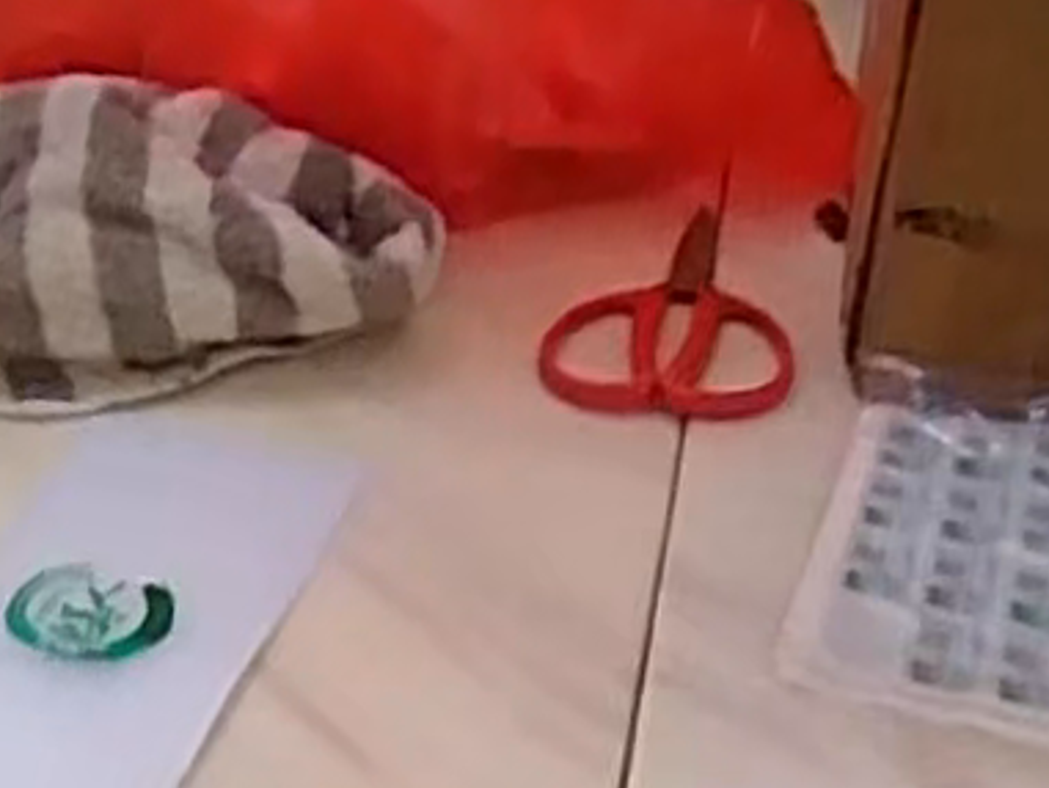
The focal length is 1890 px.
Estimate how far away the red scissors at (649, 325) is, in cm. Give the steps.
Edge pixels: (556, 400), (752, 302)
Physical size parallel to the image plane ~ 9.3 cm
Apparent size = sqrt((752 - 556)**2 + (400 - 302)**2) = 219 px
Distance = focal length * physical size / apparent size = 1890 * 9.3 / 219 = 80.3 cm
